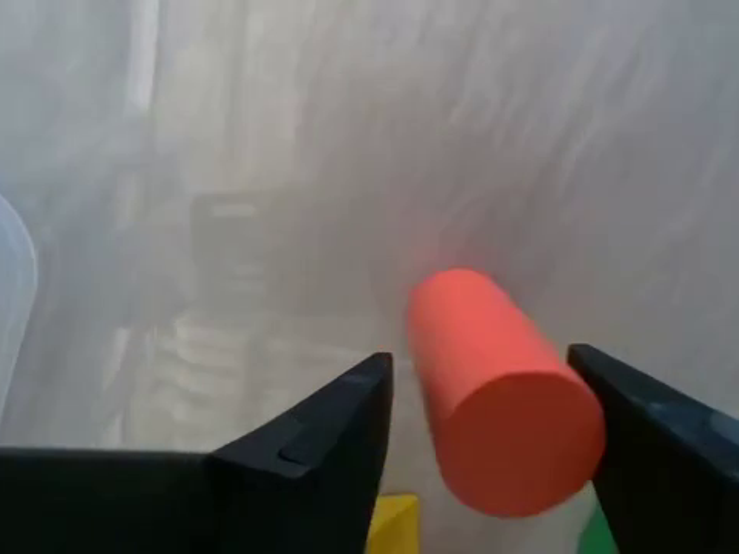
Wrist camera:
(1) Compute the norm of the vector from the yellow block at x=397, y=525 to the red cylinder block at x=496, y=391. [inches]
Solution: approx 3.6 inches
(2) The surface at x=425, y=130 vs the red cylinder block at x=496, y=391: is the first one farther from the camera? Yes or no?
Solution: Yes
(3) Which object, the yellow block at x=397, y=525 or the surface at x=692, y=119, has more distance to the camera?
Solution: The yellow block at x=397, y=525 is farther.
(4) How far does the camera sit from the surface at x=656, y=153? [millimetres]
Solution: Roughly 128 millimetres from the viewpoint.
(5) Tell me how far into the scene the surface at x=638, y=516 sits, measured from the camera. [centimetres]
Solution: Close to 7.1 centimetres.
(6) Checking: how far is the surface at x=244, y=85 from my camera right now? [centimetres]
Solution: About 12.3 centimetres.
